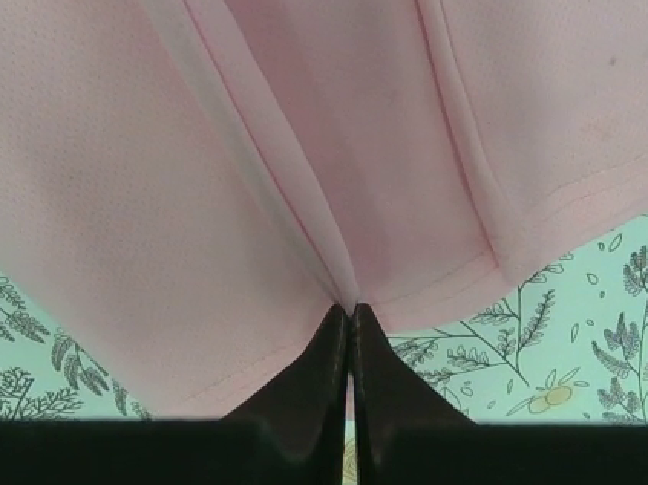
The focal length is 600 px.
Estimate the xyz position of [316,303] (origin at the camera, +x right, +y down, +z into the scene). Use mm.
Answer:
(-2, 17, 165)

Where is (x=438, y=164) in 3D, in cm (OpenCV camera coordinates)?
(2.9, -2.0, 15.0)

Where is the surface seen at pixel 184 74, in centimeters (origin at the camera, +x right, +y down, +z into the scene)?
(-2.9, -3.6, 12.8)

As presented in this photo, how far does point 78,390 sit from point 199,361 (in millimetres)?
44

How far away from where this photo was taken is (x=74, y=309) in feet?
0.523

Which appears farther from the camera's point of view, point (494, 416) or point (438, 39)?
point (494, 416)

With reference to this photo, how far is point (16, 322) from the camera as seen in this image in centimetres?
16.9

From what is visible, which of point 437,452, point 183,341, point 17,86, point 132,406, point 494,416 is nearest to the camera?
point 437,452

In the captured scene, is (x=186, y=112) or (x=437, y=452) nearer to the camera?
(x=437, y=452)

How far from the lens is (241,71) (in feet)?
0.424

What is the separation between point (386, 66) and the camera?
0.135 metres

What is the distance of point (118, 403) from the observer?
19.4 centimetres

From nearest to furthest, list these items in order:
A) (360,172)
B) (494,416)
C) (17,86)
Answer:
(17,86), (360,172), (494,416)

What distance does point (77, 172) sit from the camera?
13.8 cm

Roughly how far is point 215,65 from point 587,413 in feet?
0.632

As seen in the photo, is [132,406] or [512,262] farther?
[132,406]

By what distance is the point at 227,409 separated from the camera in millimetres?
182

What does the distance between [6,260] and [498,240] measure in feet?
0.413

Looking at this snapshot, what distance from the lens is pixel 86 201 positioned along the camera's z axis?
14.2 cm

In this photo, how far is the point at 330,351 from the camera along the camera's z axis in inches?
4.28

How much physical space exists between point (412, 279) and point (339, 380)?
0.258 ft

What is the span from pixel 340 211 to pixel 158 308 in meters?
0.055
